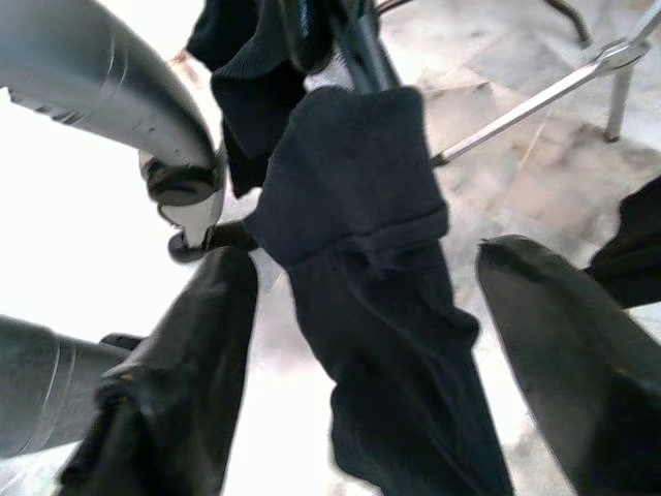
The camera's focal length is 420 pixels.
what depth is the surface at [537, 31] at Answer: approx. 42.4 in
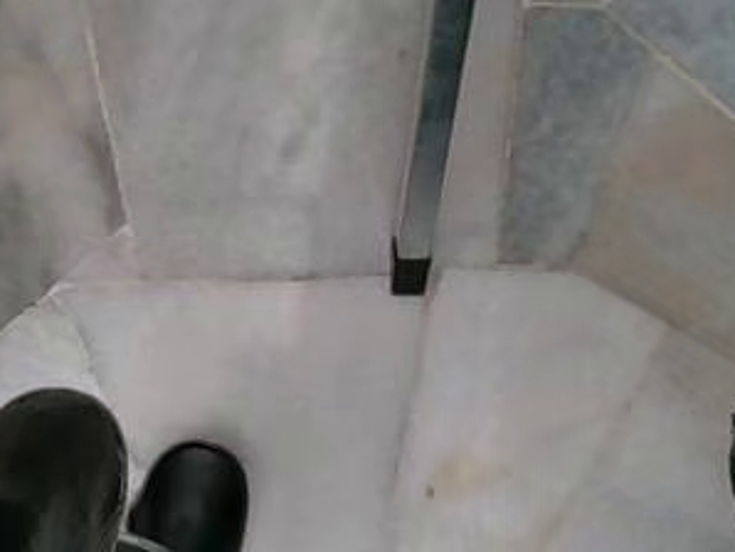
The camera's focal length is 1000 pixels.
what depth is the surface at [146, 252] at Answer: approx. 24.6 in
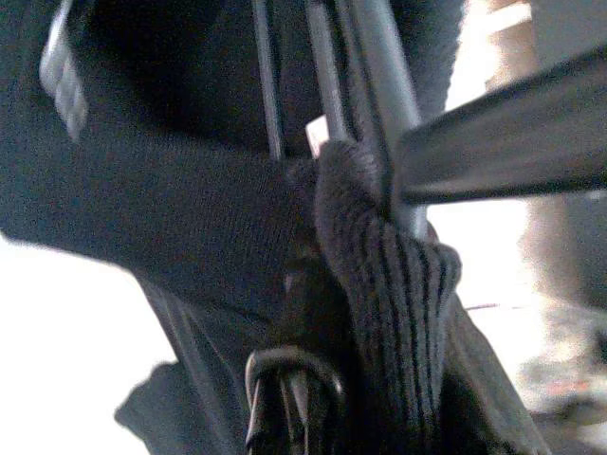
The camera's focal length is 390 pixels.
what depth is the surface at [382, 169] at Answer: approx. 2.5 in
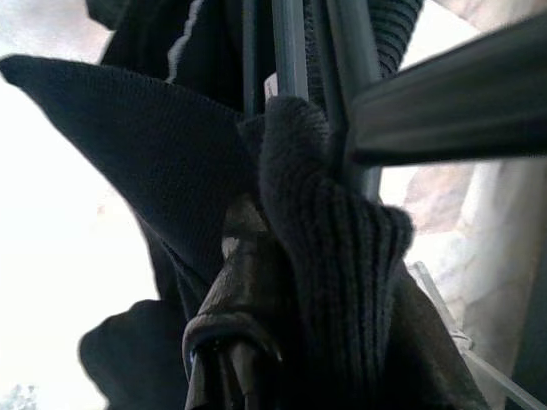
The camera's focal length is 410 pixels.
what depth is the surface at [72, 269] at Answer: approx. 30.2 in
